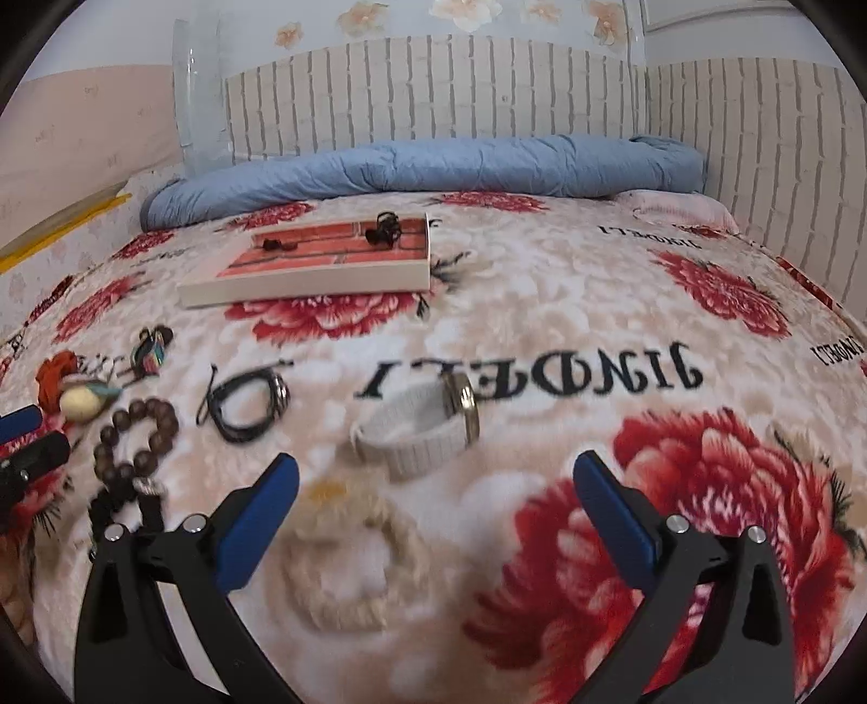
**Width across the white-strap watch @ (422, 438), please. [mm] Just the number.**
68

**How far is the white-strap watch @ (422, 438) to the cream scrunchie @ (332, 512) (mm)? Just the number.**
57

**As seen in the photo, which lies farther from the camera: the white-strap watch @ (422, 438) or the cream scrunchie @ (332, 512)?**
white-strap watch

